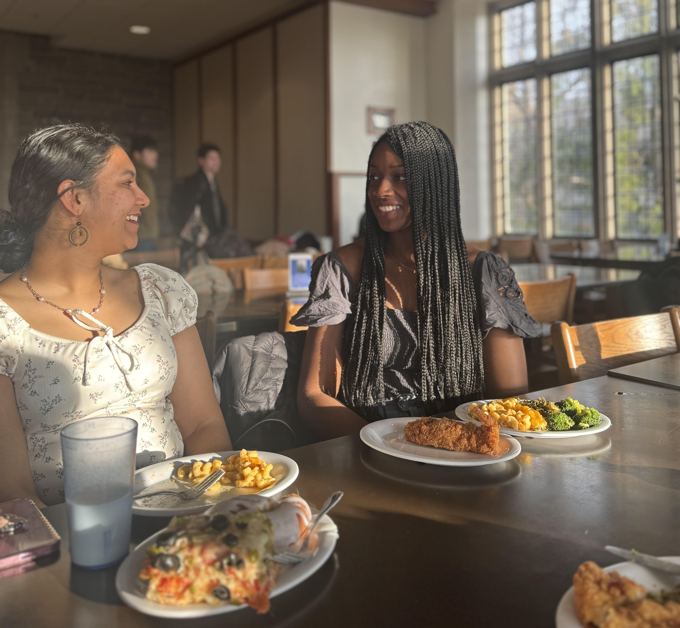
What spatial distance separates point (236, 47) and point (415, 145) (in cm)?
852

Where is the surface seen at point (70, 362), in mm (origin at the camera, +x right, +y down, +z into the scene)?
(-504, 91, 1292)

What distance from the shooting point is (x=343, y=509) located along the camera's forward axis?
0.89 m

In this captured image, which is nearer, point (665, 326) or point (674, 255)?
point (665, 326)

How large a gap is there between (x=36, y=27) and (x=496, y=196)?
20.9 feet

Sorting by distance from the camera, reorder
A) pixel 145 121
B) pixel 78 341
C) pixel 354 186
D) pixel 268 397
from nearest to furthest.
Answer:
pixel 78 341
pixel 268 397
pixel 354 186
pixel 145 121

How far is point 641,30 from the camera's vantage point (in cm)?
706

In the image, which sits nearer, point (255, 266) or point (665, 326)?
point (665, 326)

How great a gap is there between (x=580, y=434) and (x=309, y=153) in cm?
762

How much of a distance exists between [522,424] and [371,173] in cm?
90

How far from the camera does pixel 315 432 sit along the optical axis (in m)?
1.68

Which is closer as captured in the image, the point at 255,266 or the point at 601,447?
the point at 601,447

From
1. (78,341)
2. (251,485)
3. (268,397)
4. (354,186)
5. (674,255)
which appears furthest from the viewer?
(354,186)

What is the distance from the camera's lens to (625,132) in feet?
24.1

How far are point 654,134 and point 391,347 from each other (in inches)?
254

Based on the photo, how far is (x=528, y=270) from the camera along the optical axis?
413cm

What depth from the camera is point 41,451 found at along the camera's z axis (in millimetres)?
1282

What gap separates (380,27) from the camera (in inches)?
326

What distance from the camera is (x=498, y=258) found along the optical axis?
182 centimetres

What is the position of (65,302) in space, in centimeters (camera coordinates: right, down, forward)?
(-53, -2, 134)

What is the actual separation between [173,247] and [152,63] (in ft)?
15.8

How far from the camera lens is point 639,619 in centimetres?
59

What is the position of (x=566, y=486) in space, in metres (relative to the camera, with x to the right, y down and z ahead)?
(0.31, 0.24, 0.95)
